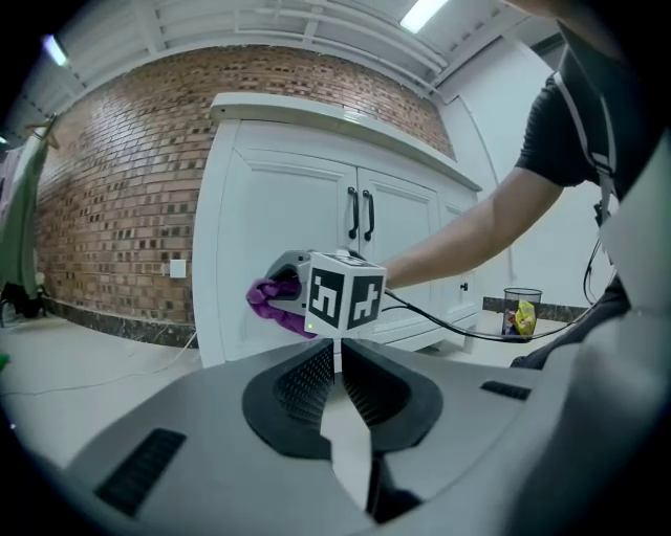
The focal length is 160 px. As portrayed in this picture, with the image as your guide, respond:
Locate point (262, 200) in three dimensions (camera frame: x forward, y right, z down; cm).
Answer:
(28.5, -14.5, -12.4)

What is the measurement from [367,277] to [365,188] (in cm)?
28.4

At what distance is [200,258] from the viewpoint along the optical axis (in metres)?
0.24

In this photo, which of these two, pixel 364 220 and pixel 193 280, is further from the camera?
pixel 364 220

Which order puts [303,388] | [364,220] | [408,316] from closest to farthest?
[303,388], [364,220], [408,316]

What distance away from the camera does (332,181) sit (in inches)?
13.18

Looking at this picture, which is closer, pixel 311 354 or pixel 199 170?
pixel 311 354

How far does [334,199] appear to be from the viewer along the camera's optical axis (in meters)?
0.34

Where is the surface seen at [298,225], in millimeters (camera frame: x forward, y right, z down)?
(308, -76, -76)

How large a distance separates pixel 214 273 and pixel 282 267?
140mm

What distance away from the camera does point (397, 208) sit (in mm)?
390

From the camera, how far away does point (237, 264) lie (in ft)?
0.88

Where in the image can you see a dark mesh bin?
[522, 311]

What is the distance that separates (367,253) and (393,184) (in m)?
0.21

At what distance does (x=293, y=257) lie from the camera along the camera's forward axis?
0.23 metres

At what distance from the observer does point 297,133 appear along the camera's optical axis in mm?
305

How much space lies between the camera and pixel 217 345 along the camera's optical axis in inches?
9.66

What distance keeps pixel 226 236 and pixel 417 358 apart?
1.074 feet
